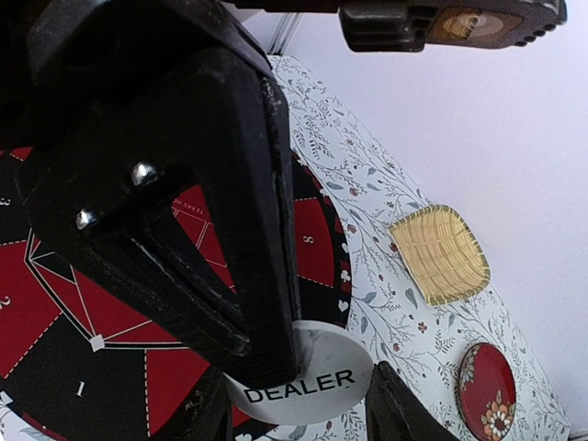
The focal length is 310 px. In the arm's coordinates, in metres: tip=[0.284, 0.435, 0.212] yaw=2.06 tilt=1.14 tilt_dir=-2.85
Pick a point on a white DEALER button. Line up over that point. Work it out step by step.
White DEALER button: at (312, 386)
Going straight down, the gripper lands at: (299, 378)
Error right in the picture ≈ 0.002 m
Error up in the picture ≈ -0.003 m
Picture right, in the arm's axes = (cos(yaw), sin(yaw)) = (cos(2.06), sin(2.06)) = (-0.470, 0.883)
Picture up, in the arm's axes = (-sin(yaw), cos(yaw)) = (-0.883, -0.470)
Move = error right * picture right + error up * picture up = 0.002 * (-0.470, 0.883) + (-0.003) * (-0.883, -0.470) = (0.002, 0.003) m
Goal = tip + move = (0.284, 0.435) + (0.002, 0.003) = (0.286, 0.438) m
Length of the move = sqrt(0.002^2 + 0.003^2) = 0.004 m
Lined up to begin with (within 0.02 m)? 0.004 < 0.02, so yes
